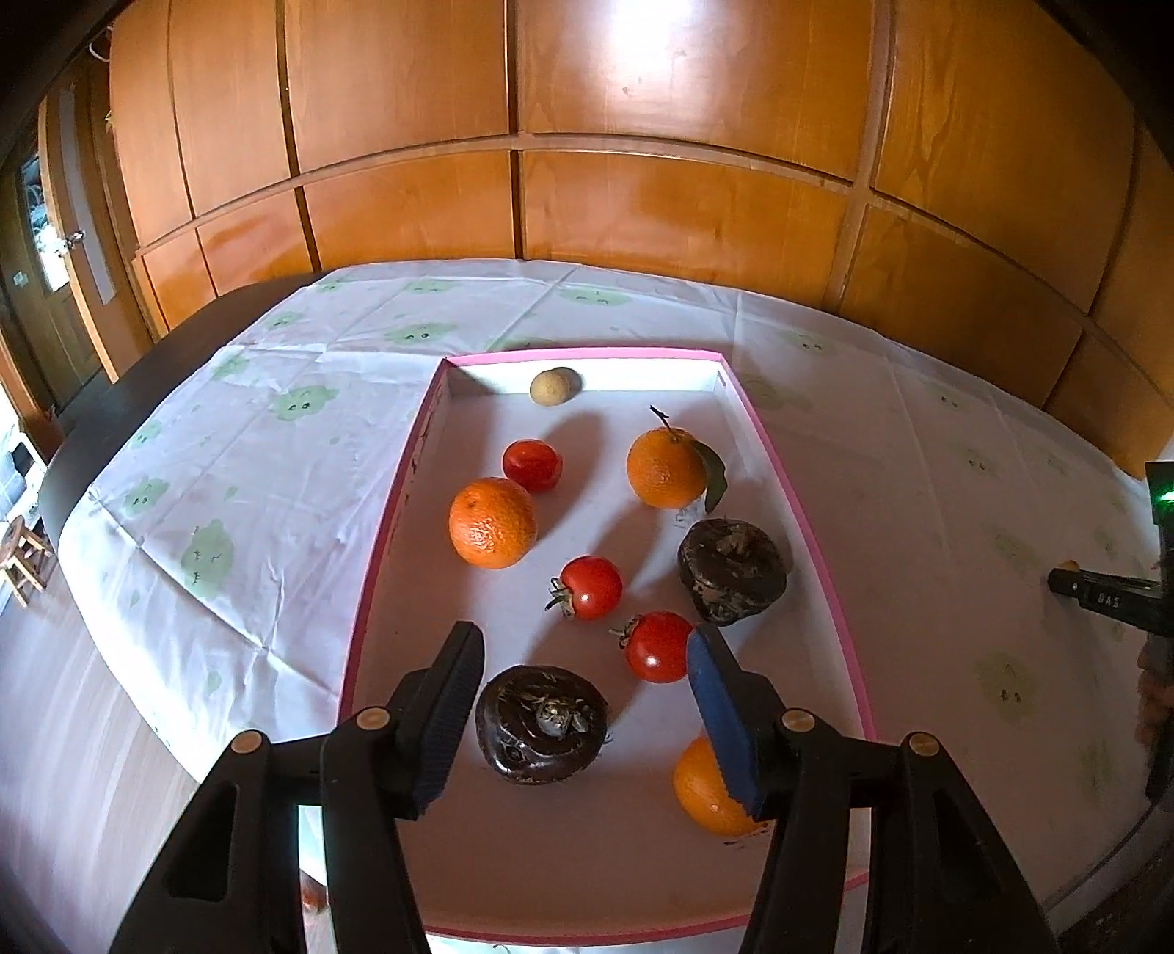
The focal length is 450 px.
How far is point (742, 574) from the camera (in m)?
0.17
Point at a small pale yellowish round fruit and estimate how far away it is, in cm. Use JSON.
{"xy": [552, 385], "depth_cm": 27.0}
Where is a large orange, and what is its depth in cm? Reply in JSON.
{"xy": [491, 514], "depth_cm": 18.1}
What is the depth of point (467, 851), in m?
0.12
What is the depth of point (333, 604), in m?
0.19
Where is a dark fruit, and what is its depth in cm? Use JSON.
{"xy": [540, 717], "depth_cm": 13.7}
